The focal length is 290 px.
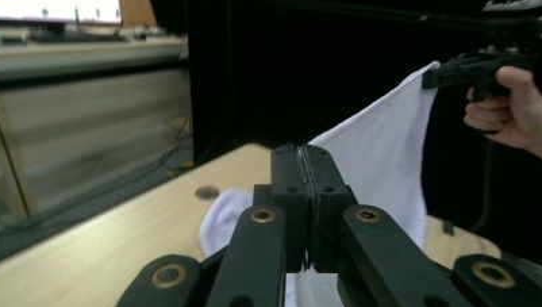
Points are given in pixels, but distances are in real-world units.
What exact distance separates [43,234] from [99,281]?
3.940ft

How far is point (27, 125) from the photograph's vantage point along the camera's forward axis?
1257mm

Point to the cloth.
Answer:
(389, 150)

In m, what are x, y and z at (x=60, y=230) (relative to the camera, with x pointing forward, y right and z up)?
(1.331, -0.963, -0.352)

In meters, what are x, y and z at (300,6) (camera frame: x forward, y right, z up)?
(1.336, 0.137, 0.678)

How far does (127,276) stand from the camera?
1.359ft

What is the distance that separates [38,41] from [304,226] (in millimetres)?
1707

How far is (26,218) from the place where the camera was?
4.479ft

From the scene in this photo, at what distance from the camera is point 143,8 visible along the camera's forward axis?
2.10 metres

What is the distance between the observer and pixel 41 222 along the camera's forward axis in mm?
1359

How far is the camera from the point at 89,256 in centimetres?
43.6

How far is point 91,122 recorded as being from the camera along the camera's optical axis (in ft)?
4.96

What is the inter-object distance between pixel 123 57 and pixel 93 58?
0.15 metres

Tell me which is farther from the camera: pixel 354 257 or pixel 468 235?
pixel 468 235

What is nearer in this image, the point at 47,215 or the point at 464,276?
the point at 464,276

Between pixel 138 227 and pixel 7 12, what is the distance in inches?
60.13

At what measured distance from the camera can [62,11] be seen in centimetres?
151.9

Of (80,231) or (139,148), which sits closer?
(80,231)
